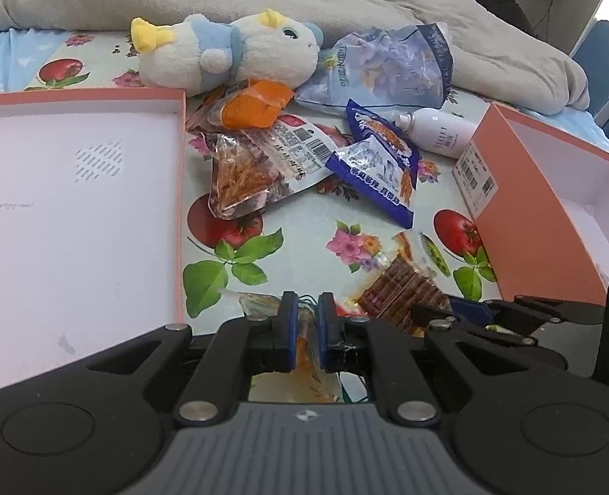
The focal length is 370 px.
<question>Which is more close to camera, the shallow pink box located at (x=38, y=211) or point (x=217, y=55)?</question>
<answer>the shallow pink box located at (x=38, y=211)</answer>
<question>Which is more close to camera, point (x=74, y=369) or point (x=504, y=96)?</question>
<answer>point (x=74, y=369)</answer>
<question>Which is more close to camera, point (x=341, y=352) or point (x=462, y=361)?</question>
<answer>point (x=462, y=361)</answer>
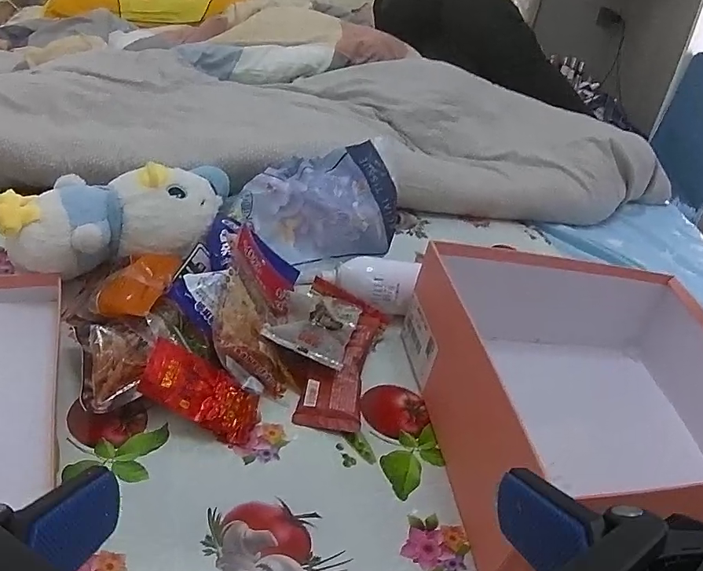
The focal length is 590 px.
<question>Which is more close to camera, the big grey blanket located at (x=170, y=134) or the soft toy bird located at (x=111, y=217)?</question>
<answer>the soft toy bird</answer>
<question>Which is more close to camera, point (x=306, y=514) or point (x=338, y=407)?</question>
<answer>point (x=306, y=514)</answer>
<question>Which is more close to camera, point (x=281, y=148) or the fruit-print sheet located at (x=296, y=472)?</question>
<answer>the fruit-print sheet located at (x=296, y=472)</answer>
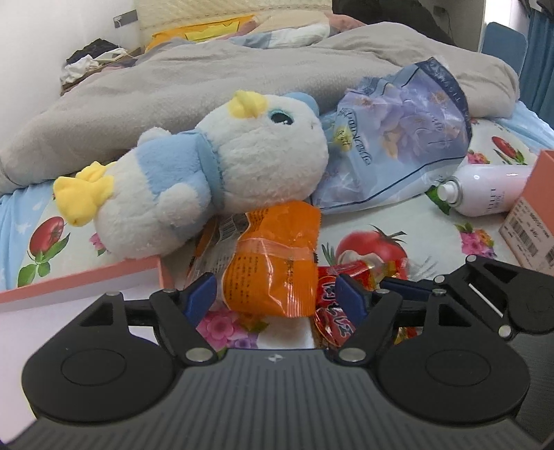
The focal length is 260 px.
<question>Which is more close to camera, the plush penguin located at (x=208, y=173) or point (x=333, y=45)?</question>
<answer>the plush penguin located at (x=208, y=173)</answer>
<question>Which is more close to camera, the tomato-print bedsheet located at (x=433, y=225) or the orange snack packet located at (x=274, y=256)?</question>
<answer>the orange snack packet</answer>
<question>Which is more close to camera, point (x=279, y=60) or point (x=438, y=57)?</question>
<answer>point (x=438, y=57)</answer>
